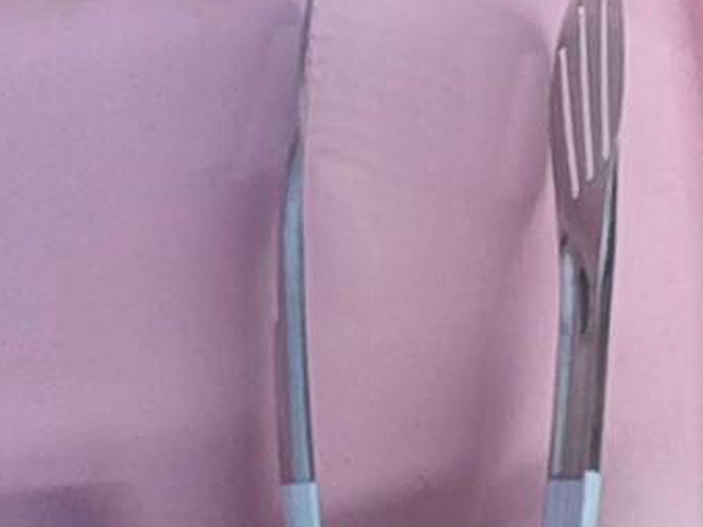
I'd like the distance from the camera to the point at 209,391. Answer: 5.2 inches
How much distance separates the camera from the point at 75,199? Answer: 5.6 inches
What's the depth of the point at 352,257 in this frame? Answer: 5.7 inches
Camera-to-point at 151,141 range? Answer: 5.9 inches
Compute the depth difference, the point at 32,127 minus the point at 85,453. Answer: 0.8 inches
